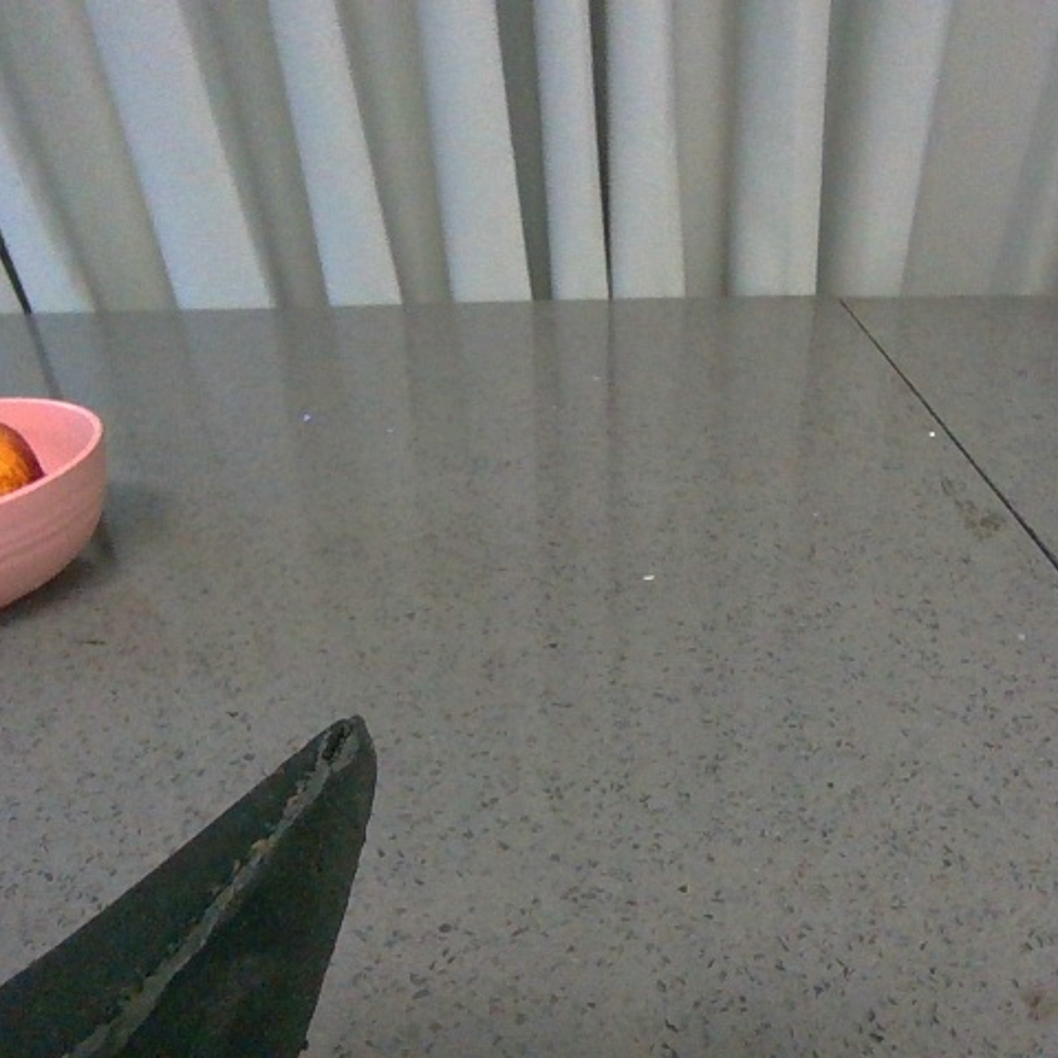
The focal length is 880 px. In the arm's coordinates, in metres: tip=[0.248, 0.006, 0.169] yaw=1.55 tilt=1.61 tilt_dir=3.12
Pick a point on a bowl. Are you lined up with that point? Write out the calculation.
Bowl: pixel (16, 543)
Going straight down, the gripper lands: below the image
Error right in the image ≈ -0.229 m
Error up in the image ≈ 0.195 m
Image right, in the arm's axes = (cos(yaw), sin(yaw)) = (cos(1.55), sin(1.55)) = (0.021, 1.000)
Image up, in the arm's axes = (-sin(yaw), cos(yaw)) = (-1.000, 0.021)
Move = error right × image right + error up × image up = -0.229 × (0.021, 1.000) + 0.195 × (-1.000, 0.021) = (-0.200, -0.225) m
Target = tip + move = (0.248, 0.006) + (-0.200, -0.225) = (0.048, -0.219) m
Distance to move = √((-0.200)² + (-0.225)²) = 0.301 m
Lined up (within 0.02 m)? 0.301 ≥ 0.02, so no
